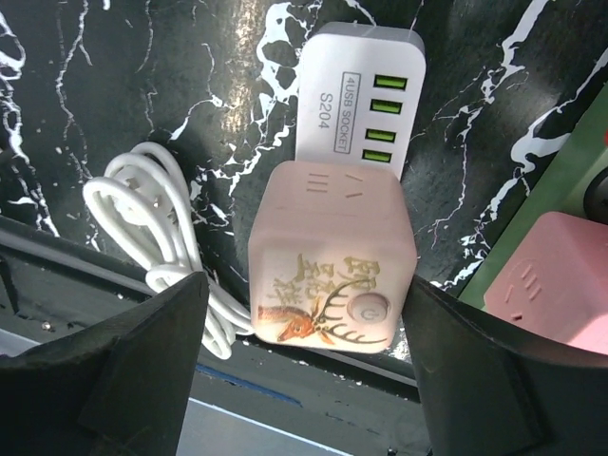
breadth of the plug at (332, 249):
5.5 centimetres
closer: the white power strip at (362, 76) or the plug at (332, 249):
The plug
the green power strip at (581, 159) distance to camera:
15.4 centimetres
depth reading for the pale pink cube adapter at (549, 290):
14.0 centimetres
